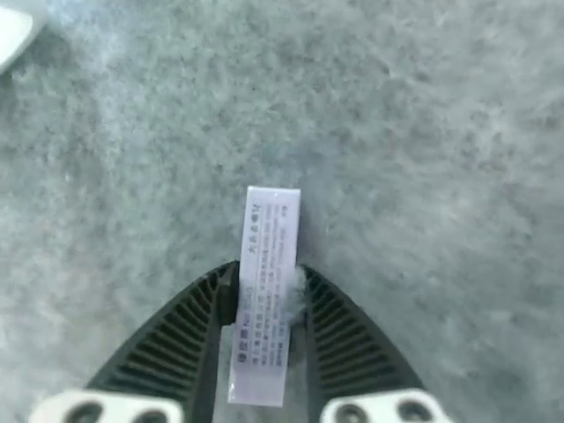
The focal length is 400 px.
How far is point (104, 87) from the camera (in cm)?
16.4
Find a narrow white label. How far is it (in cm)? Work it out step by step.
Position in the image: (265, 295)
Endpoints: (255, 405), (275, 188)
Span in the image = sqrt((275 - 255)^2 + (405 - 188)^2) = 218 px
Real span ≈ 7.1 cm
Distance = focal length * real span / span in the image = 400 * 7.1 / 218 = 13.0 cm
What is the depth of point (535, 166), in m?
0.127
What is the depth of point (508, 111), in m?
0.130
